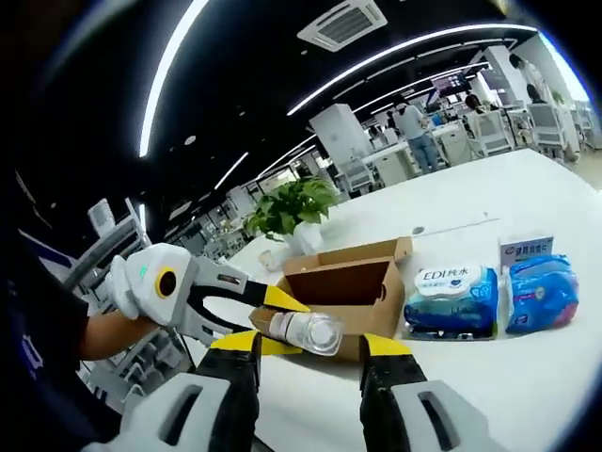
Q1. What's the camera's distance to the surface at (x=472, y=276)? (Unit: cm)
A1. Approx. 20.3 cm.

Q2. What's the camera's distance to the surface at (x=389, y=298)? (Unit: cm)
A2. Approx. 28.1 cm.

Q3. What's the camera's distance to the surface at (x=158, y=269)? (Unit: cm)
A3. Approx. 12.6 cm.

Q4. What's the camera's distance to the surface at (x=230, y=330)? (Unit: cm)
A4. Approx. 16.8 cm.

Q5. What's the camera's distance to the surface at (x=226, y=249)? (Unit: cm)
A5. Approx. 562.4 cm.

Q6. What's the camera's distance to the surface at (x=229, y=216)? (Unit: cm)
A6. Approx. 570.1 cm.

